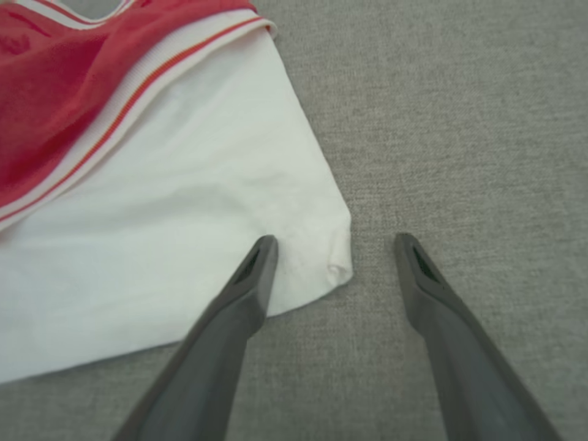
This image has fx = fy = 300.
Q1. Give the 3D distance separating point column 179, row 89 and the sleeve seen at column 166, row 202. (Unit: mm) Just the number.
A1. 49

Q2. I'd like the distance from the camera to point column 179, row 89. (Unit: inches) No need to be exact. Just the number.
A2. 5

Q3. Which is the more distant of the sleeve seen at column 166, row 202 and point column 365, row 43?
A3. point column 365, row 43

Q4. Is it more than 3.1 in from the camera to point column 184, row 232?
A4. yes

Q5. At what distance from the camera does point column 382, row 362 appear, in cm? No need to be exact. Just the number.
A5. 8

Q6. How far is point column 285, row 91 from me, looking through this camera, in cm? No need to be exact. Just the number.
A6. 12

